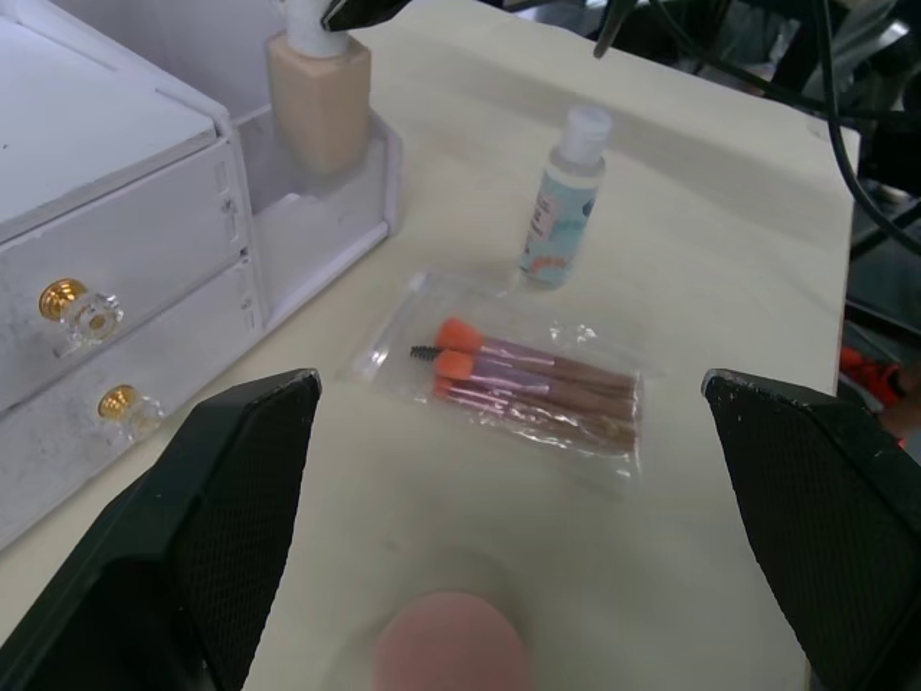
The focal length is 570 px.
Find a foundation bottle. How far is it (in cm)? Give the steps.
Location: (315, 100)
Endpoints: (269, 87), (369, 87)
Size in the image = 369 - 269 = 100 px
Actual size ≈ 4.8 cm
Depth = focal length · actual size / size in the image = 570 · 4.8 / 100 = 27.4 cm
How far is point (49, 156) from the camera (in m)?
0.181
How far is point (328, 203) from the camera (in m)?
0.298
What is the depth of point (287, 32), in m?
0.256
